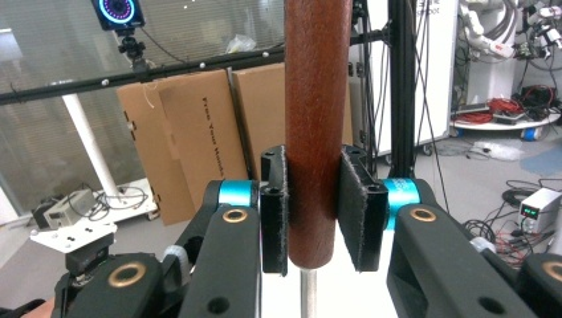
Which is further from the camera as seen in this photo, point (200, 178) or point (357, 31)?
point (200, 178)

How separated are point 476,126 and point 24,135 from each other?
3627mm

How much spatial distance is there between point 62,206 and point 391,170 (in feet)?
7.123

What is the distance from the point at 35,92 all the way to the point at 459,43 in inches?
113.78

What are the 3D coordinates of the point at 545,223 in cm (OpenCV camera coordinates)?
(125.2, 30.7, 135.4)

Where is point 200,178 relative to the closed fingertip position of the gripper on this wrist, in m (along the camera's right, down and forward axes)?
(-0.428, 0.097, 1.400)

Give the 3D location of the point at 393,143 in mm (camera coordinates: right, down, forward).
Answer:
(563, -74, 1444)

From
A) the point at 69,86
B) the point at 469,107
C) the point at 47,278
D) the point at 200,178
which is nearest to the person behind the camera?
the point at 69,86

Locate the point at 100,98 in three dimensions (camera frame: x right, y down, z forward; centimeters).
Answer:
(-137.6, -45.6, 218.1)

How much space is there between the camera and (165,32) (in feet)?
7.069

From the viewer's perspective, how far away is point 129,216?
1.986 metres

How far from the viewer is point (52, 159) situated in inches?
90.15

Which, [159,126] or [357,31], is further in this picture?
[159,126]

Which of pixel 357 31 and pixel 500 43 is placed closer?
pixel 357 31

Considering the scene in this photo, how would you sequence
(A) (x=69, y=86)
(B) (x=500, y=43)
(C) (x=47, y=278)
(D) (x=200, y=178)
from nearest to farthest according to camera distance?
(A) (x=69, y=86), (D) (x=200, y=178), (C) (x=47, y=278), (B) (x=500, y=43)

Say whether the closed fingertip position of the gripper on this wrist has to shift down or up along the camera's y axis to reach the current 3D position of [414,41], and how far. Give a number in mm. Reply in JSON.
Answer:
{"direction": "up", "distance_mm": 515}

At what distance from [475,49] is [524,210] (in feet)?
5.394

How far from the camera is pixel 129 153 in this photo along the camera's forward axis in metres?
2.369

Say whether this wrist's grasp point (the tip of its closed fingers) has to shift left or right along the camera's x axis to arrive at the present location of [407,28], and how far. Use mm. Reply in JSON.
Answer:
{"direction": "right", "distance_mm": 530}

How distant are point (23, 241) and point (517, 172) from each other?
137.16 inches

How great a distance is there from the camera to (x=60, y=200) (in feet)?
7.418

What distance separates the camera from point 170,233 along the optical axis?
1.830m

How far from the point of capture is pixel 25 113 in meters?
2.140

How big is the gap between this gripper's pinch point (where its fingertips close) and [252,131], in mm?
1688

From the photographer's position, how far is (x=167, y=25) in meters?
2.144

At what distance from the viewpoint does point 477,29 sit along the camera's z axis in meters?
2.292

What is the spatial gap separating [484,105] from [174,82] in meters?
2.632
